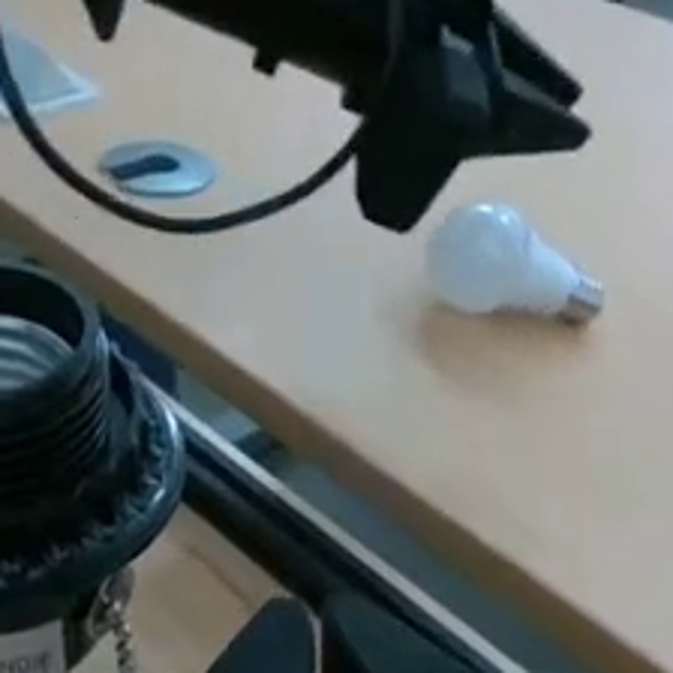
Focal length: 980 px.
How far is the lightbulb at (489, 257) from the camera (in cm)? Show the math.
True span: about 7.8 cm
Edges: (427, 252), (573, 264)
Span in pixels = sqrt((573 - 427)^2 + (264 - 252)^2) = 146 px
Depth = focal length * true span / span in pixels = 980 * 7.8 / 146 = 52.4 cm
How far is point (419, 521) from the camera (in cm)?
42.0
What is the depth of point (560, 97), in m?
0.444
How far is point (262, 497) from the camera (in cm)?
40.8
